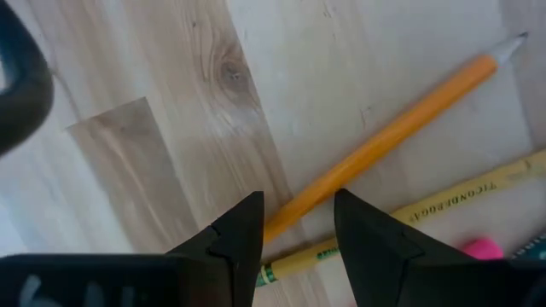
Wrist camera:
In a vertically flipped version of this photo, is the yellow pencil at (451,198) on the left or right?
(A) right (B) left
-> (A)
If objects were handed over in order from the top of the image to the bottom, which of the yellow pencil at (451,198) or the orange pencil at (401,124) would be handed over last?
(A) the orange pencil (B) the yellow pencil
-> (B)
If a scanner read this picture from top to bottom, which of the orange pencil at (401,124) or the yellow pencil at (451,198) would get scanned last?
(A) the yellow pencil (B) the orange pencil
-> (A)
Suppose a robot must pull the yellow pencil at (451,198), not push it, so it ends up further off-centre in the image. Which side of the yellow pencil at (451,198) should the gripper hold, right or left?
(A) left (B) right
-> (B)
